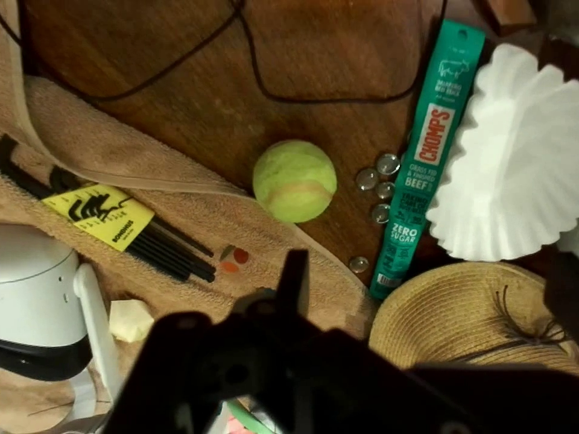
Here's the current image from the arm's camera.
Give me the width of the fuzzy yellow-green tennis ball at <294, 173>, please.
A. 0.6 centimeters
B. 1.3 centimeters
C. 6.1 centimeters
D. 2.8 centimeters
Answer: C
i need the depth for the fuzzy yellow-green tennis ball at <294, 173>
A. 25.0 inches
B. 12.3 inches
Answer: B
